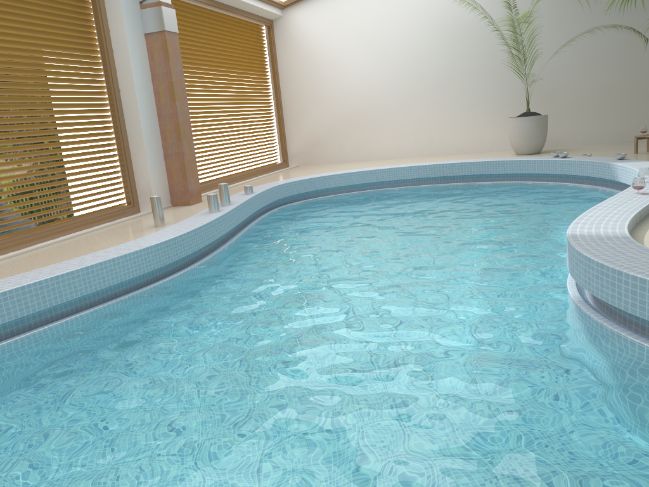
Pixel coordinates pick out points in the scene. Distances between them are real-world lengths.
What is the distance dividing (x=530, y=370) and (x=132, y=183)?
19.0 feet

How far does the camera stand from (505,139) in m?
10.7

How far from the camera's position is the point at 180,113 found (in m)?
7.23

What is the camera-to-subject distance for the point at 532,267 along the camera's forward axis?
4103mm

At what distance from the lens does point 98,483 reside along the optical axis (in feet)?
6.67

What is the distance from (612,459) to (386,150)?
994cm

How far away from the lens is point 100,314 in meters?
4.02

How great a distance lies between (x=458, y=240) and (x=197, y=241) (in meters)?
2.41

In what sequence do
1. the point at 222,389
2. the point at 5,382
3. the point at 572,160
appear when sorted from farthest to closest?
the point at 572,160 → the point at 5,382 → the point at 222,389

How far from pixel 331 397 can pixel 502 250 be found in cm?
268

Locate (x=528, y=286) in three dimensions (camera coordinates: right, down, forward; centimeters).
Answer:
(134, 28, 369)

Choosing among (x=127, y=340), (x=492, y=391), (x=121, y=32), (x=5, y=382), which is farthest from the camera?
(x=121, y=32)

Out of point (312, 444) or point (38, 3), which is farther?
point (38, 3)

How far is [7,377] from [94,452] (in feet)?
3.82

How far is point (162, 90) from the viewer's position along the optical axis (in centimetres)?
715

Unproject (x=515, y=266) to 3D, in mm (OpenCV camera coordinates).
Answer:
(1415, 171, 4161)

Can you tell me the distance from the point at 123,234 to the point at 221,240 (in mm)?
993

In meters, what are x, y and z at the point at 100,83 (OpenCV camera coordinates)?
(-2.79, -1.99, 6.99)

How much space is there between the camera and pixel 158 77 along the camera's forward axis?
712 centimetres

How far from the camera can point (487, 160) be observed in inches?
338

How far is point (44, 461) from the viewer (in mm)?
2208

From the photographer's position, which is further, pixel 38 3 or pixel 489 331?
pixel 38 3

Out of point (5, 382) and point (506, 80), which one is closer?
point (5, 382)
